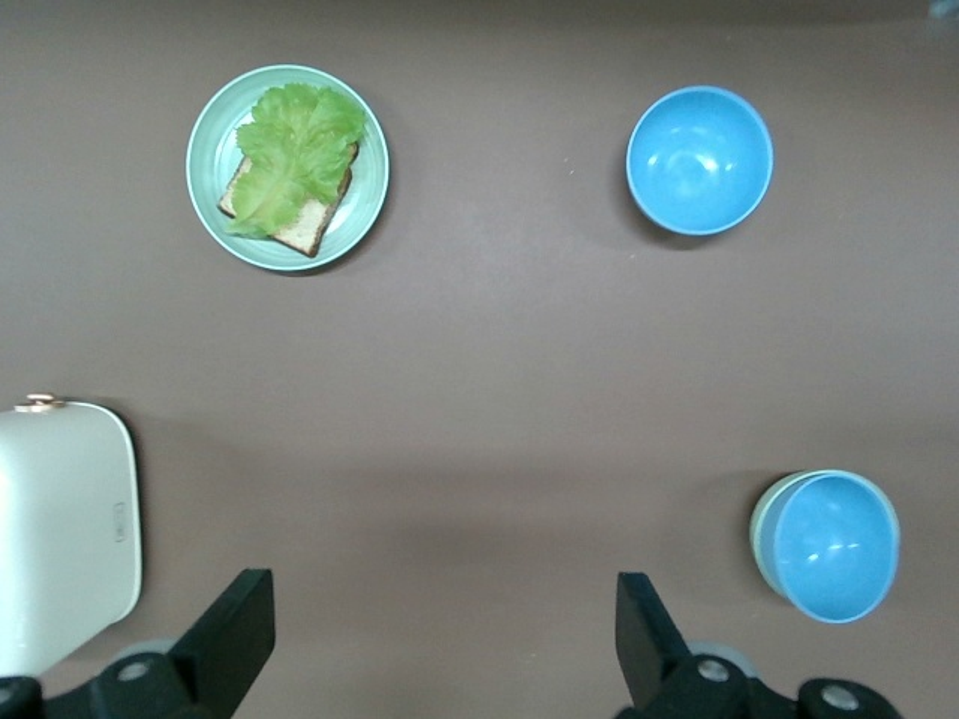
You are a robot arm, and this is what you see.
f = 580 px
1. In the photo, does the blue bowl at [700, 146] lie right or left of the green bowl at [215, 156]?
Right.
2. Is the blue bowl at [700, 146] broader than 0.2 m? (yes/no)
No.
